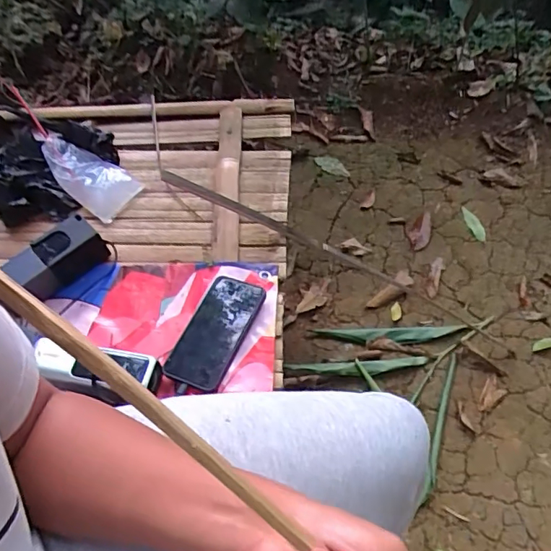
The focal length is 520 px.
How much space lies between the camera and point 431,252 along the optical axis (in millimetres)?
1334

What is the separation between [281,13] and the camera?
2044 mm

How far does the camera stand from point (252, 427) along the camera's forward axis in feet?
1.588

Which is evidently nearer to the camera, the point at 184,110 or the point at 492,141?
the point at 184,110

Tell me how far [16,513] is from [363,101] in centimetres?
161.6

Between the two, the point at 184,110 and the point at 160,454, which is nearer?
the point at 160,454

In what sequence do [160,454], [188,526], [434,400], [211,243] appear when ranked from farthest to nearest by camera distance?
[434,400], [211,243], [160,454], [188,526]

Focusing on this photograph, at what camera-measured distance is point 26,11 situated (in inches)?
76.15

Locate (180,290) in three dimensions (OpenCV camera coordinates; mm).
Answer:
(-135, 22, 734)

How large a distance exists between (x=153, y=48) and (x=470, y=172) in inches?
45.65

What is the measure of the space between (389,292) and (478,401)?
31.6cm

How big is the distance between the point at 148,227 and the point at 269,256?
7.81 inches

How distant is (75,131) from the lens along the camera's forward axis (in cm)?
87.6

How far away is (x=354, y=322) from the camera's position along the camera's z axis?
4.028ft

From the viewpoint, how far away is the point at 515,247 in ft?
4.361

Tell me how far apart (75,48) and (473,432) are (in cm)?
195.2

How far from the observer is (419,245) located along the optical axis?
1337 millimetres

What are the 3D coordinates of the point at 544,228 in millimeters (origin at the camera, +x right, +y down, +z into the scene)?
(699, -122, 1352)

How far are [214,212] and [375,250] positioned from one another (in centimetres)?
64.8

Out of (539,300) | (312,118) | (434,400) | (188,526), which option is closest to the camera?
(188,526)

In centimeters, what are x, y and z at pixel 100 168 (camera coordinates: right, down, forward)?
(-28.9, -17.6, 86.3)

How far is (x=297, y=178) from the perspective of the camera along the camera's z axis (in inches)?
58.79

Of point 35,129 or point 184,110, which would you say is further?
point 184,110
